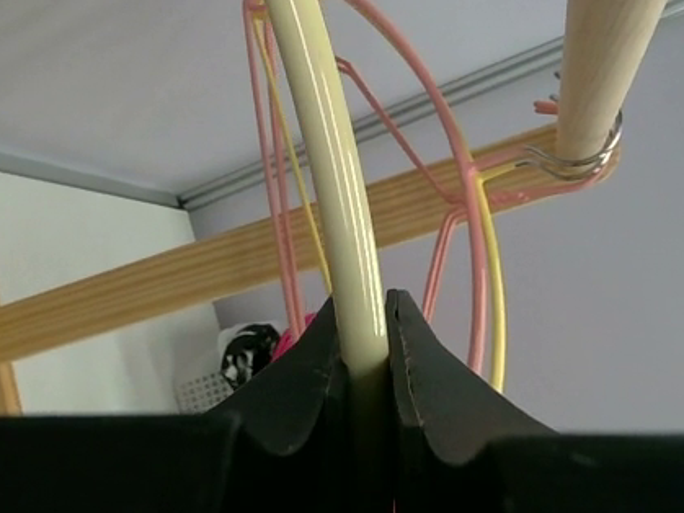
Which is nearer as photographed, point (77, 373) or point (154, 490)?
point (154, 490)

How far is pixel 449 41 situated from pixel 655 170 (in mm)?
366

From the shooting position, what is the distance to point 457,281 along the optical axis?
1.014 meters

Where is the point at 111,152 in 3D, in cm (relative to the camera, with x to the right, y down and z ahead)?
(-30.6, -13.9, 85.2)

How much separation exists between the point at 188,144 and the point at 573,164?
69.1 centimetres

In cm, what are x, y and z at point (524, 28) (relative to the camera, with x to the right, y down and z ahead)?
(26.7, -33.3, 90.3)

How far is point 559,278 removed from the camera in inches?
37.91

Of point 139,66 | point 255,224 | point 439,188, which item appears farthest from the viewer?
point 139,66

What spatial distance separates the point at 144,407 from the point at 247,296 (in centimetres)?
33.1

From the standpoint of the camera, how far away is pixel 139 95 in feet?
2.387

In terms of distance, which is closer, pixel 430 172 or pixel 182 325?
pixel 430 172

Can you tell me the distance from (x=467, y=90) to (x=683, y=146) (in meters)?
0.333

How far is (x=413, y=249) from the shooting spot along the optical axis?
1.034 meters

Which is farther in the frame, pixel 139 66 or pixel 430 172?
pixel 139 66

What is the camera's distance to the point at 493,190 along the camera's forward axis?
0.393 m

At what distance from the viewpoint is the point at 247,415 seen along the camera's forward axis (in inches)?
3.17

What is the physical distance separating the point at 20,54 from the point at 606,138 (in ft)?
1.706

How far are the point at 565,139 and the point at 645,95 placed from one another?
0.732m

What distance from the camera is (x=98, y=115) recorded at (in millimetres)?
742

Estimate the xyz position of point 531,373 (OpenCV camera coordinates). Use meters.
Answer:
(0.289, 0.177, 0.971)

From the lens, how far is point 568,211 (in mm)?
960

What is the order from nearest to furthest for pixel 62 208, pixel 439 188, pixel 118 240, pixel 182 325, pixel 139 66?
pixel 439 188, pixel 139 66, pixel 62 208, pixel 118 240, pixel 182 325

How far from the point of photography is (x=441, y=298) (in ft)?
3.349
